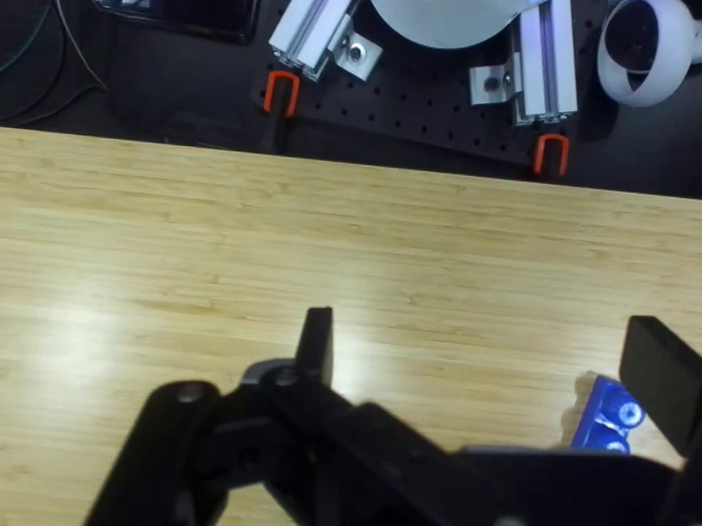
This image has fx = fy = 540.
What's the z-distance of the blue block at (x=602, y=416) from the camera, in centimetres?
41.6 cm.
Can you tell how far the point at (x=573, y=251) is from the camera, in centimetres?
Roughly 42.7 cm from the viewpoint.
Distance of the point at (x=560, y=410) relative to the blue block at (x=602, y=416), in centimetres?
Somewhere around 3.2 cm.
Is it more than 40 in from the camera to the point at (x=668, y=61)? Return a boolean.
False
